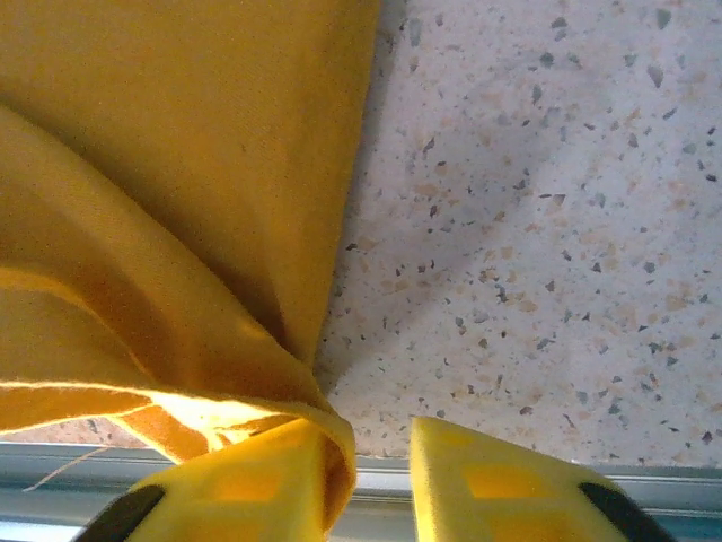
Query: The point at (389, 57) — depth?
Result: roughly 0.095 m
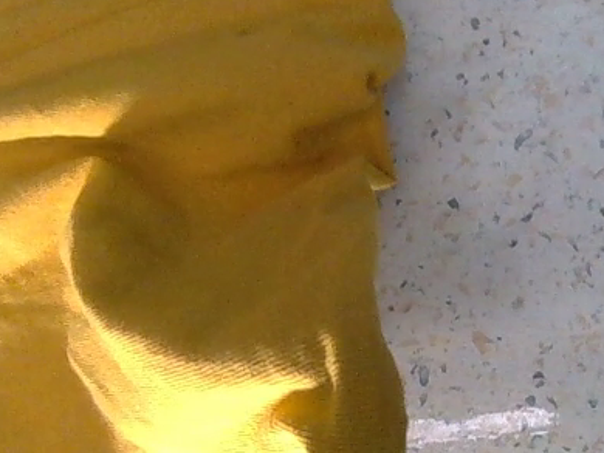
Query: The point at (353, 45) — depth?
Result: roughly 0.133 m
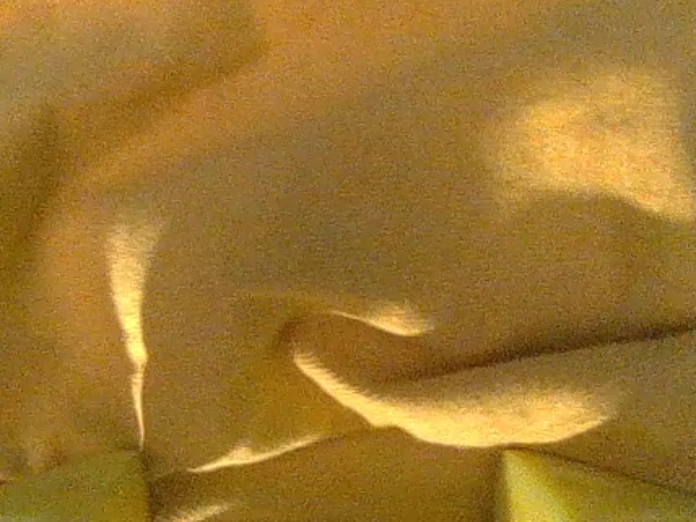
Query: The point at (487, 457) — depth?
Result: roughly 0.091 m
